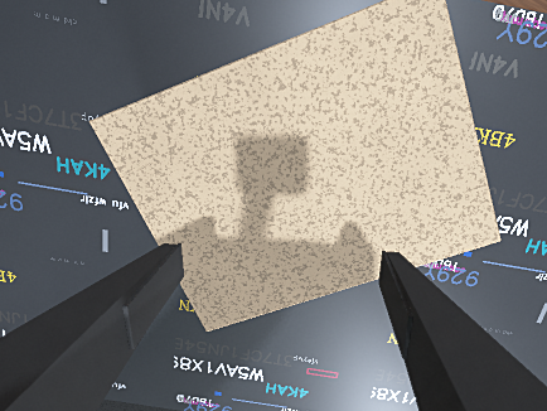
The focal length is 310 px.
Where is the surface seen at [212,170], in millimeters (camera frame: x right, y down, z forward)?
(-33, -20, 173)

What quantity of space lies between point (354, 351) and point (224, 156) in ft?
0.710

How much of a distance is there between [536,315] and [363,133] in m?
0.239

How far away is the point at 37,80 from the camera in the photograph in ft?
0.759

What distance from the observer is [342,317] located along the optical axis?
0.883 feet

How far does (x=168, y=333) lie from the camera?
0.299m

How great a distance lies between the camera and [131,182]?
0.596ft

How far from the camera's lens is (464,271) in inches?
9.37

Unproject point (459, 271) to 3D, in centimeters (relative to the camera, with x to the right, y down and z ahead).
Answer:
(15.3, 5.4, 23.9)

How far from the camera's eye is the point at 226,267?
7.63 inches

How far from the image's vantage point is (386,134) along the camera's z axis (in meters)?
0.151

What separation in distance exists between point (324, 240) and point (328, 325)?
5.08 inches

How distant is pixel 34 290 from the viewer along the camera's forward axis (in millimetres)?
300
